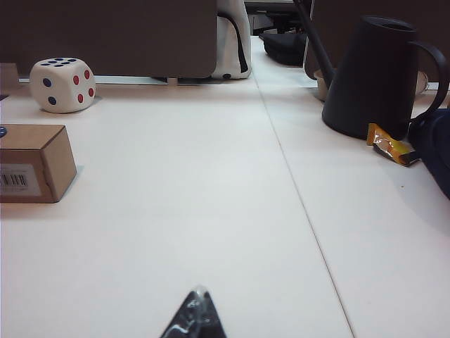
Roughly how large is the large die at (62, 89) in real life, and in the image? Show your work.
True size ≈ 10.1 cm
Edge pixels: (62, 58), (62, 113)
Apparent size = 113 − 58 = 55 px
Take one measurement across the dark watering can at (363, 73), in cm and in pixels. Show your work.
True size ≈ 18.7 cm
Edge pixels: (351, 136), (376, 16)
Apparent size = √((376 − 351)² + (136 − 16)²) = 123 px
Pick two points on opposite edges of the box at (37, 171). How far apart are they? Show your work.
True size ≈ 8.9 cm
Edge pixels: (37, 124), (37, 202)
Apparent size = 202 − 124 = 78 px
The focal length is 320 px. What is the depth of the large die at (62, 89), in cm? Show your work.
Depth = focal length × true size / apparent size = 320 × 10.1 / 55 = 58.8 cm
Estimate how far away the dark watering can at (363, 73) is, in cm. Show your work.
Depth = focal length × true size / apparent size = 320 × 18.7 / 123 = 48.7 cm
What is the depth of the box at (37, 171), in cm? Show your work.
Depth = focal length × true size / apparent size = 320 × 8.9 / 78 = 36.5 cm
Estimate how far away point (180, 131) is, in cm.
52.9
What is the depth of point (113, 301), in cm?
25.3
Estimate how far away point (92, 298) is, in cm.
25.5
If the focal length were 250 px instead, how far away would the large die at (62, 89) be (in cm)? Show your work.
Depth = focal length × true size / apparent size = 250 × 10.1 / 55 = 45.9 cm
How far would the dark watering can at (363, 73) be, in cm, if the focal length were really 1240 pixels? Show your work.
Depth = focal length × true size / apparent size = 1240 × 18.7 / 123 = 188.5 cm
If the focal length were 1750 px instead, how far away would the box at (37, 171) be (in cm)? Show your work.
Depth = focal length × true size / apparent size = 1750 × 8.9 / 78 = 199.7 cm
